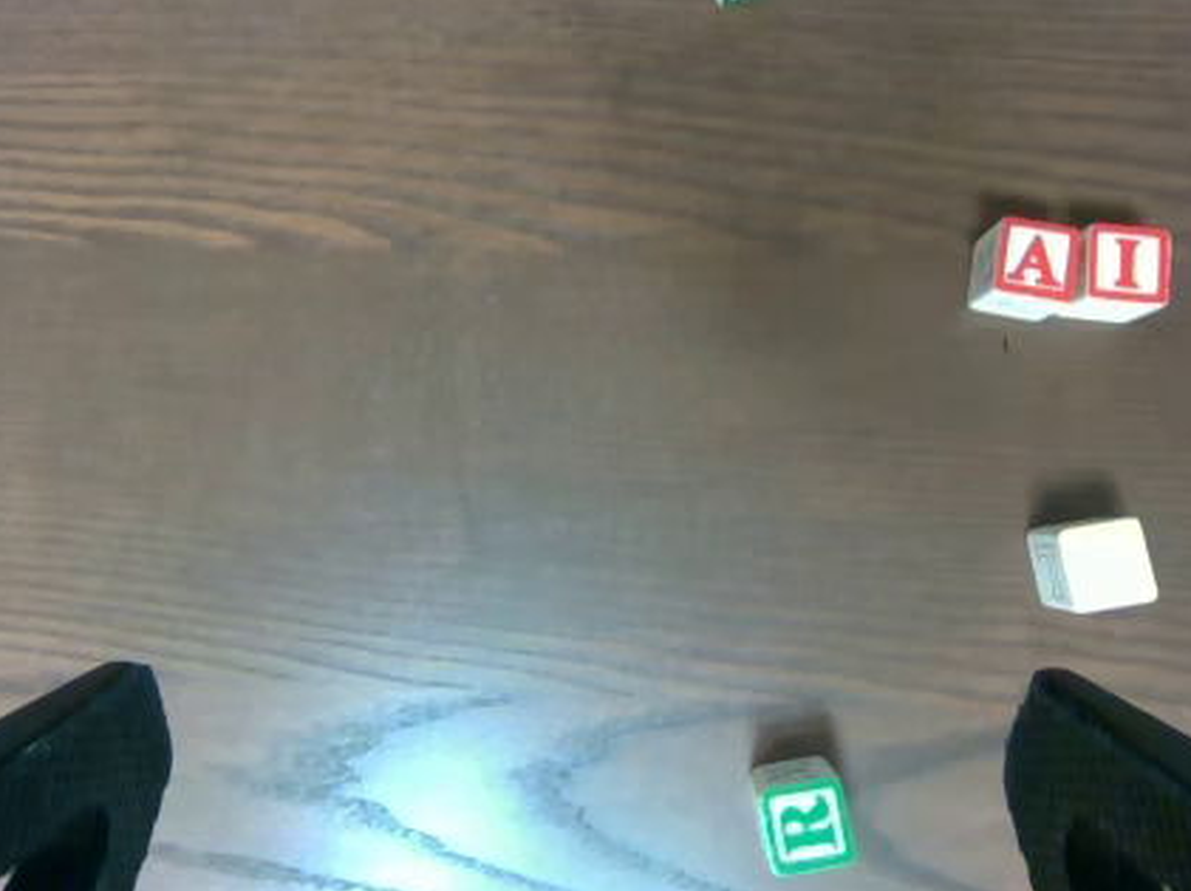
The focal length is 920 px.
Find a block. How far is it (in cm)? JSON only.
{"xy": [1090, 555], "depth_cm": 32.8}
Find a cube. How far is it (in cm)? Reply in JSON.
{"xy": [807, 830], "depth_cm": 31.6}
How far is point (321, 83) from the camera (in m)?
0.407
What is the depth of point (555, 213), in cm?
39.1
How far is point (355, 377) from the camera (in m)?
0.386
